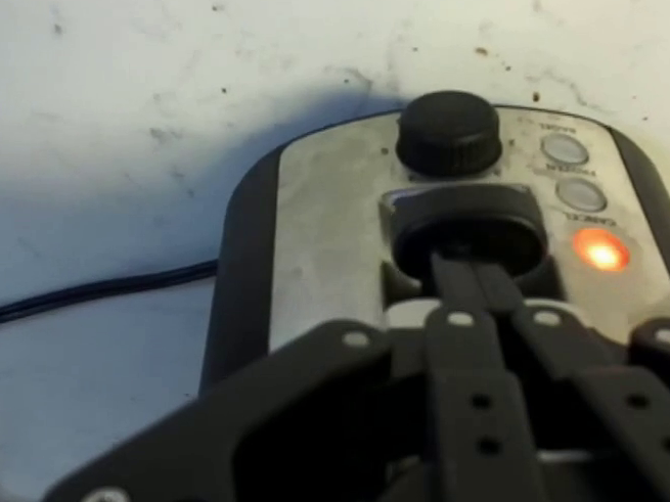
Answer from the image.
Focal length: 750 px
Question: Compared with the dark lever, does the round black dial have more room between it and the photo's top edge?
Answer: no

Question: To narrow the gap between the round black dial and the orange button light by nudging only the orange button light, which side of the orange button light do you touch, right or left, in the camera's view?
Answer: right

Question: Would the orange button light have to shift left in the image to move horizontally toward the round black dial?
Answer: yes

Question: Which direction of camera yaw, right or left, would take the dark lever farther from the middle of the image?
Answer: left

